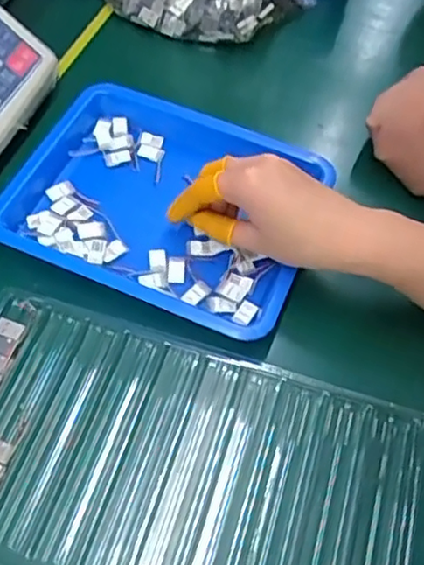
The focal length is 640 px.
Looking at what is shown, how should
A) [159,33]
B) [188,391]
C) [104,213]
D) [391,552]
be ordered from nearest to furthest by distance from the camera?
1. [391,552]
2. [188,391]
3. [104,213]
4. [159,33]

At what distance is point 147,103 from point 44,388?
24.8 cm

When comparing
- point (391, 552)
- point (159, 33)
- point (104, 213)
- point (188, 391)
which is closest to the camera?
point (391, 552)

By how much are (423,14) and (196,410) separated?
1.514 ft

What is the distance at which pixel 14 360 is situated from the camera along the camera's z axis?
0.415 meters

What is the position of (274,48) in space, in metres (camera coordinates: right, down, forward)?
(0.059, -0.223, 0.601)

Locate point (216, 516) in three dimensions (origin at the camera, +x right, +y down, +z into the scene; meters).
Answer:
(0.003, 0.138, 0.381)

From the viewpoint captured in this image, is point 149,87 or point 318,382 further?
point 149,87

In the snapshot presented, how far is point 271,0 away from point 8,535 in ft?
1.634

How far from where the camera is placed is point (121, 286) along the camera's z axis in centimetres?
43.0

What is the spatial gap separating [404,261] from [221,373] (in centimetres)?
13.7

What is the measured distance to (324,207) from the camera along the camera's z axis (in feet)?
1.323

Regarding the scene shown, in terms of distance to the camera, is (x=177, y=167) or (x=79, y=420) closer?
(x=79, y=420)

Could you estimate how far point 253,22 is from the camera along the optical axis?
58.0 cm

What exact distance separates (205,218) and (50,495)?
0.207 m

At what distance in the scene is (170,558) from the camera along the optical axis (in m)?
0.365

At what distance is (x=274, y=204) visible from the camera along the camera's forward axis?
0.404 m

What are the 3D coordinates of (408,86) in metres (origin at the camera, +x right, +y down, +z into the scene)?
(0.152, -0.152, 0.491)

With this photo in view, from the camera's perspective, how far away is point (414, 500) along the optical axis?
1.265 feet

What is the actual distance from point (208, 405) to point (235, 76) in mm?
334

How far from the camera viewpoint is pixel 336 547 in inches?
14.50

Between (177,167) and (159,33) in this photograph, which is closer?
(177,167)

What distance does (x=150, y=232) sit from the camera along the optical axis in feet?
1.555
